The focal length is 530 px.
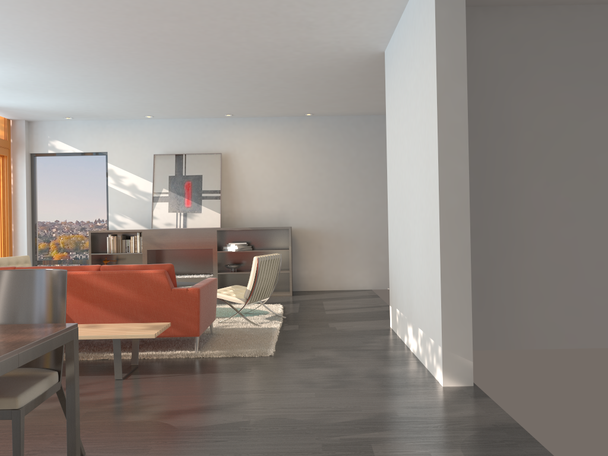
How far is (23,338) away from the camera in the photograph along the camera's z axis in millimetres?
2229

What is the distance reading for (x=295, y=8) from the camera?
479 centimetres

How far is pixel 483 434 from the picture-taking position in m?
2.89

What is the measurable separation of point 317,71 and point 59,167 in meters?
5.49

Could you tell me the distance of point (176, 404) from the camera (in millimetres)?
3486

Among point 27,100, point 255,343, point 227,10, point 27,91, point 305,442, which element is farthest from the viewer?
point 27,100

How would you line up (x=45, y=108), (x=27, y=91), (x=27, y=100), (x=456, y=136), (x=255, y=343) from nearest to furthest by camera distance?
1. (x=456, y=136)
2. (x=255, y=343)
3. (x=27, y=91)
4. (x=27, y=100)
5. (x=45, y=108)

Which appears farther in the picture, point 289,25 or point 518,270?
point 289,25

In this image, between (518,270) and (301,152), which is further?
(301,152)

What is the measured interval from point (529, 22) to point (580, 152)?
4.18 ft

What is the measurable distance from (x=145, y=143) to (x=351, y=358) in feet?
21.2

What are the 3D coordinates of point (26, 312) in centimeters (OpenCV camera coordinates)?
(-144, 46, 274)

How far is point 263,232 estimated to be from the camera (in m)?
9.34

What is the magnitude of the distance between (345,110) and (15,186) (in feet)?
19.7

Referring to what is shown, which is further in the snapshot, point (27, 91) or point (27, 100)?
point (27, 100)

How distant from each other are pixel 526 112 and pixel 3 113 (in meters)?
8.12

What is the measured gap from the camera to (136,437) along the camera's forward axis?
2.94 m

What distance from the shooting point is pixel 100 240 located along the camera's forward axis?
30.3 ft

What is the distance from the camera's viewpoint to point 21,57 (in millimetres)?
6005

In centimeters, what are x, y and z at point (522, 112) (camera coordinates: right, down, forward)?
(200, -101, 482)

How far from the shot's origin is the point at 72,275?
4.63 metres

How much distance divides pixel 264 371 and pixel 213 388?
533mm

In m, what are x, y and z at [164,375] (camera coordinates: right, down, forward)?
(-1.11, 1.21, 4.18)
